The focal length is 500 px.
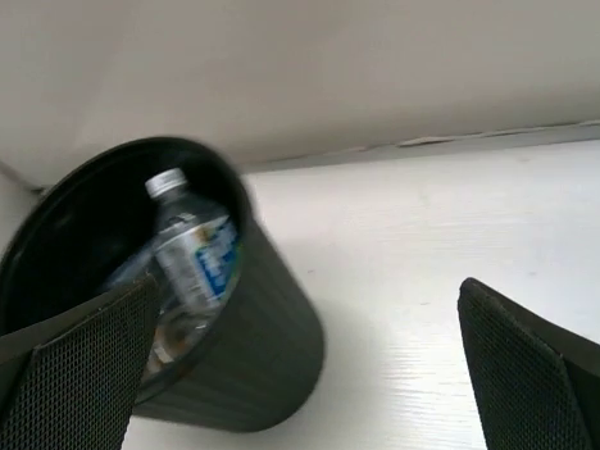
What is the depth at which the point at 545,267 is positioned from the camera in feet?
1.777

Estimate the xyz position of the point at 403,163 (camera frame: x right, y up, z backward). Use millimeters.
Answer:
(141, 84, -678)

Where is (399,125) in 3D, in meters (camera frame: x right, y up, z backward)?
(0.133, 0.134, -0.668)

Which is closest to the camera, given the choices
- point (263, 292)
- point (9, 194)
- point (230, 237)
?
point (263, 292)

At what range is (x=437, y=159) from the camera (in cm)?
66.2

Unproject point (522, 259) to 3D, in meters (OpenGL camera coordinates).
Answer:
(0.253, -0.039, -0.555)

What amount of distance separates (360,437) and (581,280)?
29.1cm

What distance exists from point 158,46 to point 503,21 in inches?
15.46

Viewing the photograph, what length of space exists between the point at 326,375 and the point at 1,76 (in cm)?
58.1

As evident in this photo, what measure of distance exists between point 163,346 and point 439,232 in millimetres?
344

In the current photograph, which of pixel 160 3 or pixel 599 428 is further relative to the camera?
pixel 160 3

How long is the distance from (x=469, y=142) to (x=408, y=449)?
391 mm

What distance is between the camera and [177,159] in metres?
0.458

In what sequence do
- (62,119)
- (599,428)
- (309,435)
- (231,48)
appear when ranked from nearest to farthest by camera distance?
(599,428), (309,435), (231,48), (62,119)

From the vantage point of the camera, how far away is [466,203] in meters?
0.616

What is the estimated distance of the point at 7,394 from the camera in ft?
0.273

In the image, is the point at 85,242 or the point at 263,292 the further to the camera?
the point at 85,242

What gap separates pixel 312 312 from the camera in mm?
553

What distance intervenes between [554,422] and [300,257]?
57.8 cm

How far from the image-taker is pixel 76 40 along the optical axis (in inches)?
24.38

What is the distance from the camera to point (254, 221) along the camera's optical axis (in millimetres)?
379

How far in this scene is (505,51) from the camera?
543mm
